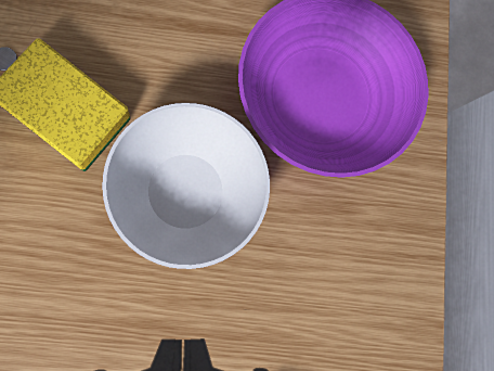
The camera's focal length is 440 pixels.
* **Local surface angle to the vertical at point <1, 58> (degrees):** 90
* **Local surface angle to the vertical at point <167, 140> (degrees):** 42
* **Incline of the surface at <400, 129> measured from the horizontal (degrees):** 54
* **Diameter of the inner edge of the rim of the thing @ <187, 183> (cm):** 10.7
